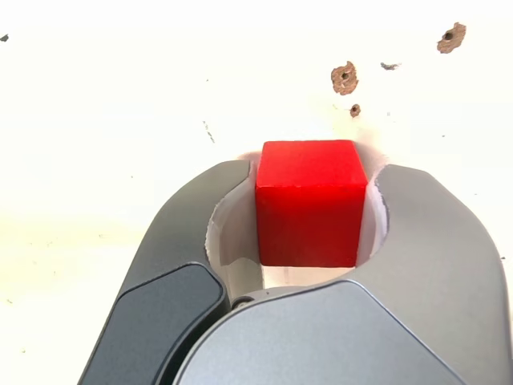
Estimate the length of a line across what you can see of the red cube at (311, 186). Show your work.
True size: about 4.9 cm
Edge pixels: (311, 141), (311, 266)
Size in the image = 266 - 141 = 125 px
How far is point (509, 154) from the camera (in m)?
0.119
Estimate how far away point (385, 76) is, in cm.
11.3
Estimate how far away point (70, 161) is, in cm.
16.0
